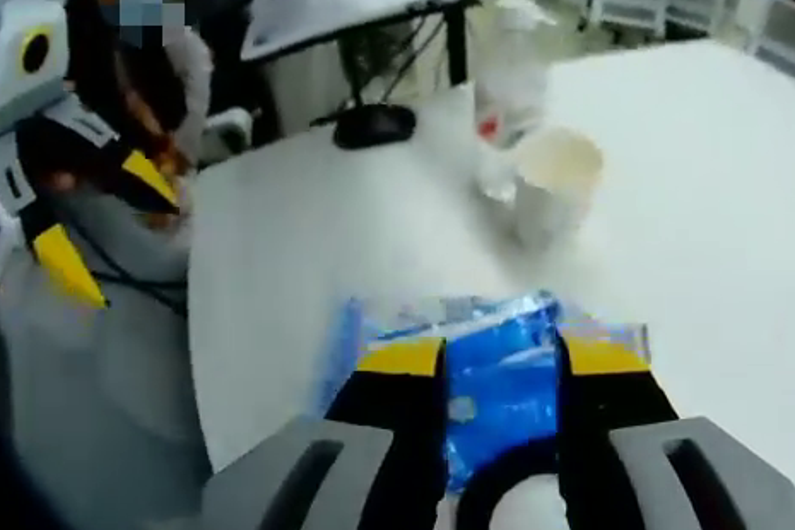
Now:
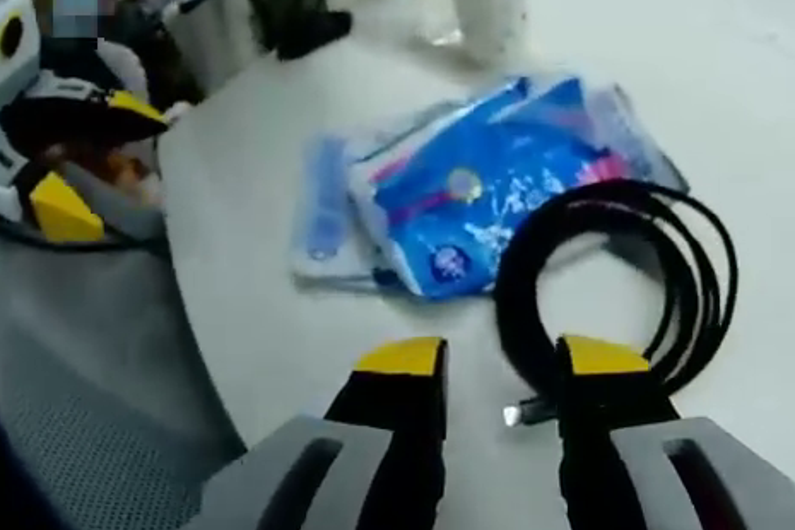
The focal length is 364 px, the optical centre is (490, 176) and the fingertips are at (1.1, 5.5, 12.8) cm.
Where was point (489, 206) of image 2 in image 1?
[480, 427]
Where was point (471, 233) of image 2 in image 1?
[457, 449]
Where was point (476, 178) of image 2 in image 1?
[474, 409]
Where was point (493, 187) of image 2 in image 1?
[488, 411]
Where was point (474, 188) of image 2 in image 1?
[470, 414]
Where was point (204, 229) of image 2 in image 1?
[220, 317]
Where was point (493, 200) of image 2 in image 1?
[485, 423]
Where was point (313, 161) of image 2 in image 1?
[334, 324]
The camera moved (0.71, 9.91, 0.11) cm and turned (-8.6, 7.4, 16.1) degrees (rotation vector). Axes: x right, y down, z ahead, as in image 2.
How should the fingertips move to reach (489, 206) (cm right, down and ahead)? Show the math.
Same point in image 1: (480, 427)
Lens distortion: too large to triangulate
Estimated depth ≈ 18.0 cm
Right of the camera = (x - centre x) * depth / focal length = (489 - 490) * 18.0 / 364 = 0.0 cm
Down from the camera = (y - centre y) * depth / focal length = (206 - 176) * 18.0 / 364 = 1.5 cm
Offset = (right, down, depth) - fingertips = (0.0, 1.5, 18.0) - (1.1, 5.5, 12.8) = (-1.1, -4.0, 5.2) cm
Is that point where the fingertips would close? no
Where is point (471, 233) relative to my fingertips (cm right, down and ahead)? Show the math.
Same point in image 1: (457, 449)
Lens distortion: too large to triangulate
Estimated depth ≈ 17.0 cm
Right of the camera = (x - centre x) * depth / focal length = (471 - 490) * 17.0 / 364 = -0.9 cm
Down from the camera = (y - centre y) * depth / focal length = (233 - 176) * 17.0 / 364 = 2.7 cm
Offset = (right, down, depth) - fingertips = (-0.9, 2.7, 17.0) - (1.1, 5.5, 12.8) = (-2.0, -2.8, 4.2) cm
Is that point where the fingertips would close? no
